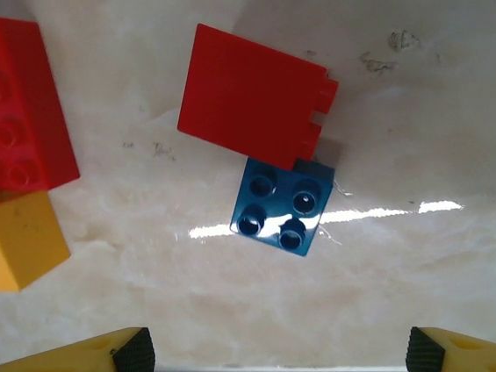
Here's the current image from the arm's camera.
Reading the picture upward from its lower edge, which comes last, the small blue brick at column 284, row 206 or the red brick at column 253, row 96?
the red brick
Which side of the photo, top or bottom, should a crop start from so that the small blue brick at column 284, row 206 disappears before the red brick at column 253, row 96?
bottom
